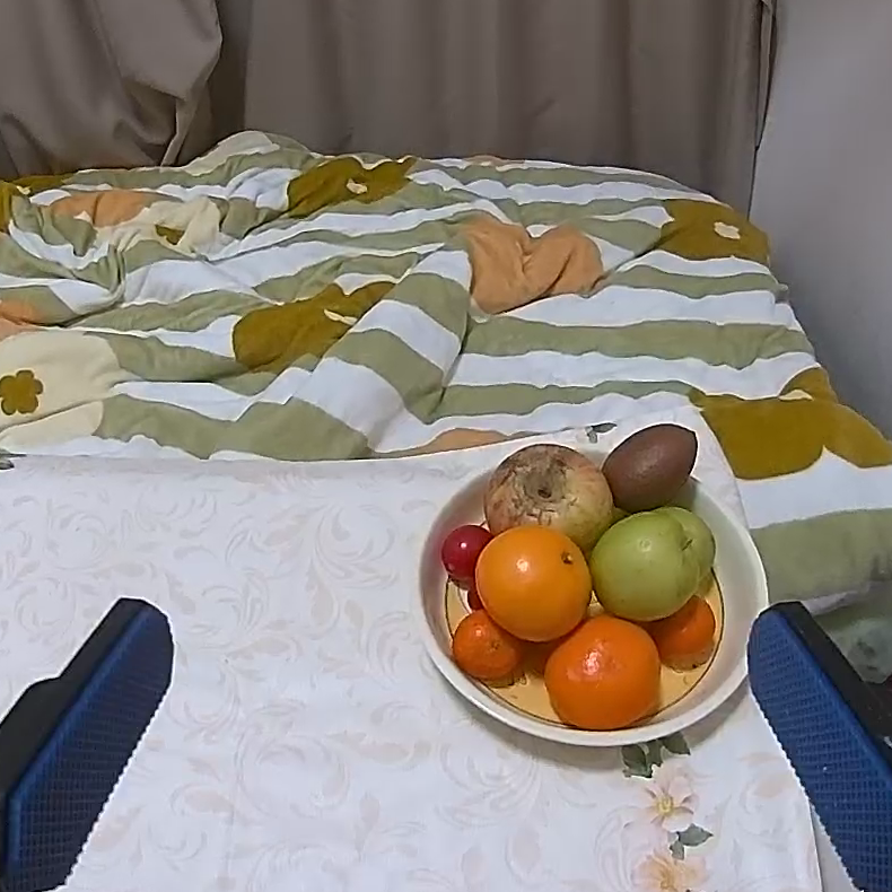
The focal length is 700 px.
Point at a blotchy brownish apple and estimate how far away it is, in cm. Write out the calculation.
Location: (550, 491)
Edges: (489, 480), (615, 509)
Size in pixels = √((615 − 489)² + (509 − 480)²) = 129 px
Physical size ≈ 7.2 cm
Distance = focal length × physical size / size in pixels = 700 × 7.2 / 129 = 39.1 cm
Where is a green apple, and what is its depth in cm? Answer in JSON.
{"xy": [652, 565], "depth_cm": 32.0}
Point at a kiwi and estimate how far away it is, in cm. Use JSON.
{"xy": [652, 466], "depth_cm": 38.4}
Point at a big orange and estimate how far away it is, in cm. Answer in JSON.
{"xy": [533, 582], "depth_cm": 31.8}
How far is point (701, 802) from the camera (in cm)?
29.5
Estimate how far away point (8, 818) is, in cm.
5.7
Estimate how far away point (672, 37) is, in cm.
126.3
